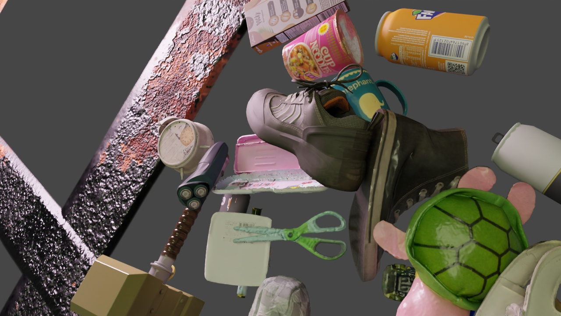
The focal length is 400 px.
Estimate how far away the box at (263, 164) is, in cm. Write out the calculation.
Edges: (214, 188), (326, 188)
True size across the line of sight ≈ 18.2 cm
Size in the image = 326 − 214 = 112 px
Distance from the camera = focal length × true size ÷ size in the image = 400 × 18.2 ÷ 112 = 65.0 cm
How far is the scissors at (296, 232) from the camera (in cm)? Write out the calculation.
Edges: (233, 227), (346, 248)
True size across the line of sight ≈ 17.0 cm
Size in the image = √((346 − 233)² + (248 − 227)²) = 115 px
Distance from the camera = focal length × true size ÷ size in the image = 400 × 17.0 ÷ 115 = 59.1 cm
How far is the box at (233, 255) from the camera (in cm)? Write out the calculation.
Edges: (237, 212), (237, 285)
True size across the line of sight ≈ 11.5 cm
Size in the image = 285 − 212 = 73 px
Distance from the camera = focal length × true size ÷ size in the image = 400 × 11.5 ÷ 73 = 63.0 cm
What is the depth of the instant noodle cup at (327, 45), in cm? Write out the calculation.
Edges: (283, 62), (358, 35)
True size across the line of sight ≈ 13.1 cm
Size in the image = √((358 − 283)² + (62 − 35)²) = 80 px
Distance from the camera = focal length × true size ÷ size in the image = 400 × 13.1 ÷ 80 = 65.5 cm
